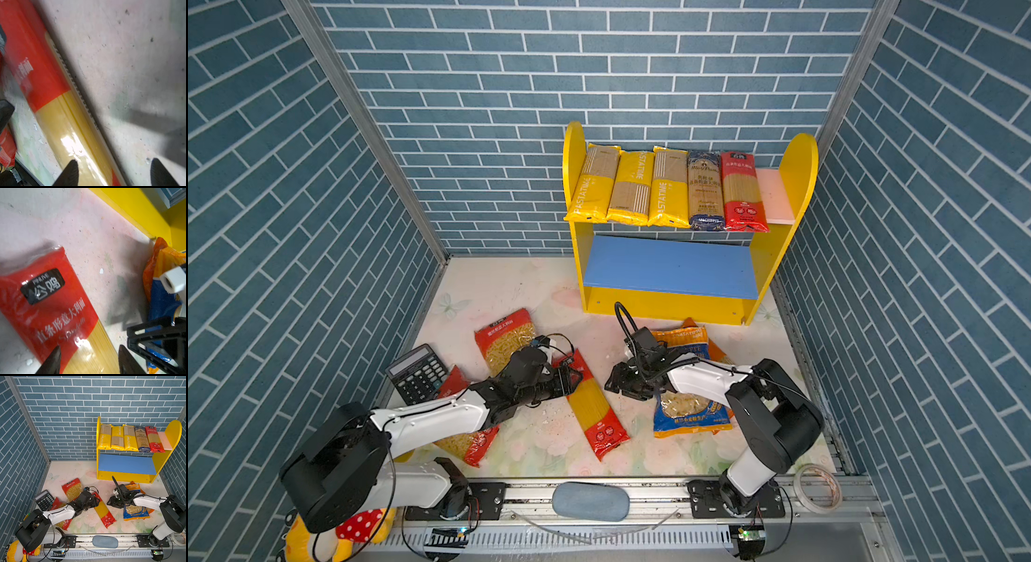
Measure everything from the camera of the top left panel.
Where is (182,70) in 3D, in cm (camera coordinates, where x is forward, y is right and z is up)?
(7.1, 5.0, 1.2)

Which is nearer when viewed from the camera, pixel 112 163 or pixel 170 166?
pixel 170 166

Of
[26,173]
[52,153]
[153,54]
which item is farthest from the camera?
[26,173]

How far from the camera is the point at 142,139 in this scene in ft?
0.346

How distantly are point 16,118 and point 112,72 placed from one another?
0.855 ft

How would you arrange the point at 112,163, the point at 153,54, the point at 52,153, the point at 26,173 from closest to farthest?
1. the point at 153,54
2. the point at 112,163
3. the point at 52,153
4. the point at 26,173

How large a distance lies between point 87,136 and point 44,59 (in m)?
0.068

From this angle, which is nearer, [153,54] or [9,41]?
[153,54]

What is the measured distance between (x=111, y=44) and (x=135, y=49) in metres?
0.018

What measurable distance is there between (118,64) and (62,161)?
0.093 meters

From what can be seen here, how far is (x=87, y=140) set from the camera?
0.373 ft

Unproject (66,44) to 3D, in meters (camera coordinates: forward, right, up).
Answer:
(0.130, -0.023, 0.042)

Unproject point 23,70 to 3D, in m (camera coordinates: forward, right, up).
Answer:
(0.128, -0.058, 0.018)

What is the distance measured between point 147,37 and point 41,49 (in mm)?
84

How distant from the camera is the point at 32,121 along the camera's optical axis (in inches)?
9.66

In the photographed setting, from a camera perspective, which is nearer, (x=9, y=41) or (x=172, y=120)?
(x=172, y=120)

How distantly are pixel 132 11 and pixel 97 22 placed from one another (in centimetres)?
2.9

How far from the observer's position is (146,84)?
0.089 metres

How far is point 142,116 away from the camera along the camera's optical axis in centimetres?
9.9

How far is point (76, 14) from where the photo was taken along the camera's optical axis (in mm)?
112

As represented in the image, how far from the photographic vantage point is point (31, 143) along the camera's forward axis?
0.287m

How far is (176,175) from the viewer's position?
0.310ft

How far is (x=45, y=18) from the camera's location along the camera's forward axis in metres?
0.139
